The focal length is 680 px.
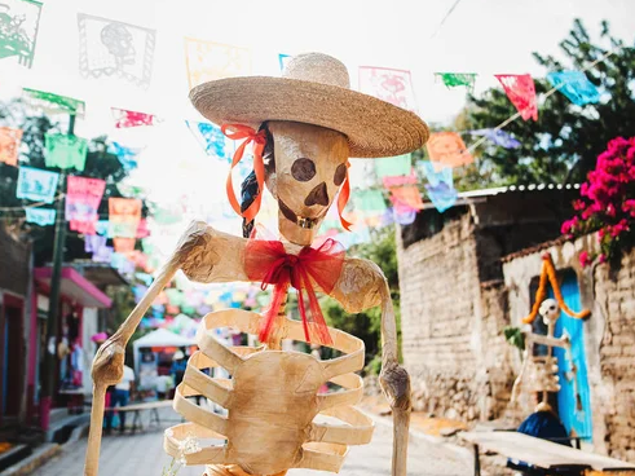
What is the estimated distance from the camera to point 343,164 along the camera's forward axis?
2.83m

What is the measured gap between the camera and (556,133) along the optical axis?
56.7 feet

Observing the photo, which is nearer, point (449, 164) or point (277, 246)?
point (277, 246)

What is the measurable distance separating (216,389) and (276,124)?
3.58 feet

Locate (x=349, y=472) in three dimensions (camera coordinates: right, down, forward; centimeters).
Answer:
(39, 283, 828)

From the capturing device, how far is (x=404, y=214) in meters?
11.7

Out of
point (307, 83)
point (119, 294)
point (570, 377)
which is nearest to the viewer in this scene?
point (307, 83)

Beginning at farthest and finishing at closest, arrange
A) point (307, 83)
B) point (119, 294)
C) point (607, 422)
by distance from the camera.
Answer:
point (119, 294) > point (607, 422) > point (307, 83)

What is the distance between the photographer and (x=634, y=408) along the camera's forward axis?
24.6 ft

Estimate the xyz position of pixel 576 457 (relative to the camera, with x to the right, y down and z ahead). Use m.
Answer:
(1.80, 1.52, 4.82)

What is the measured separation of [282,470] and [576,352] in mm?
7574

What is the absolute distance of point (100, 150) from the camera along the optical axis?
19909mm

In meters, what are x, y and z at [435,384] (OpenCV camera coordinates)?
(2.53, 3.16, 14.79)

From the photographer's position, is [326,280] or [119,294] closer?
[326,280]

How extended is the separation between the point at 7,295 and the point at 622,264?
10217 mm

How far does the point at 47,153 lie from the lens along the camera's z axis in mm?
8419

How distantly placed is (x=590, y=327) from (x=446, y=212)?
20.8 ft

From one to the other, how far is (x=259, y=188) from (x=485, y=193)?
1003cm

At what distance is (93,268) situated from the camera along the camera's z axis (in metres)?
20.0

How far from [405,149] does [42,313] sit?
51.9 ft

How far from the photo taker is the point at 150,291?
7.94 ft

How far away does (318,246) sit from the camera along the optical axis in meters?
2.78

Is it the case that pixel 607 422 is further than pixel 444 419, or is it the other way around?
pixel 444 419
